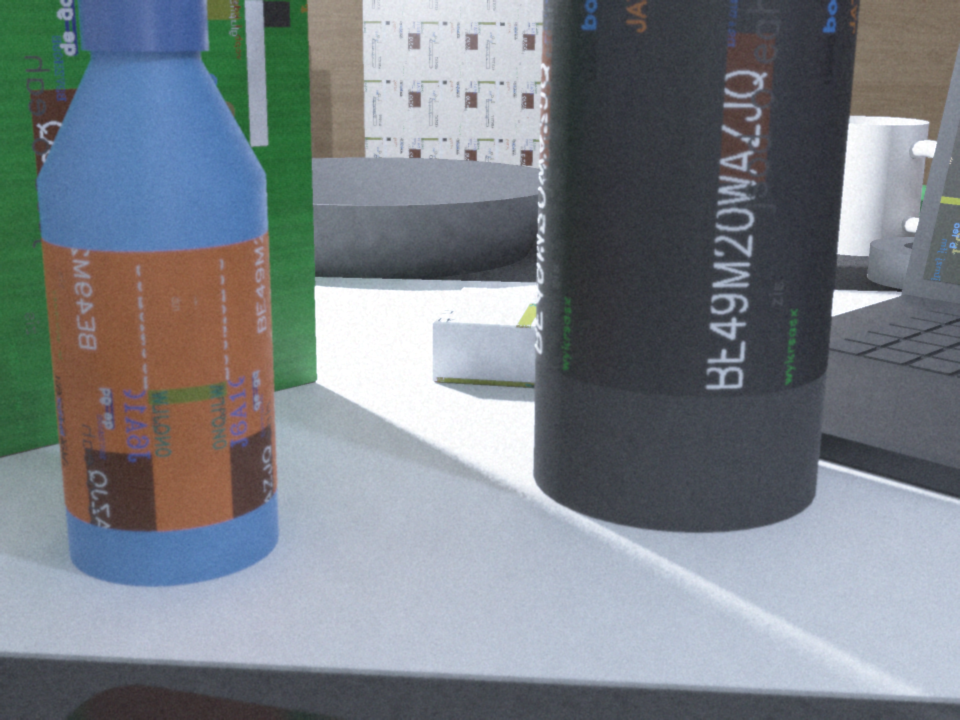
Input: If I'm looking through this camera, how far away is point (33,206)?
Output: 38.5 cm
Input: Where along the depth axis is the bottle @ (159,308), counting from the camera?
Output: 28.7 cm
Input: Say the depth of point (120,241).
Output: 28.2 cm
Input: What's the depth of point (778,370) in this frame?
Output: 33.4 cm
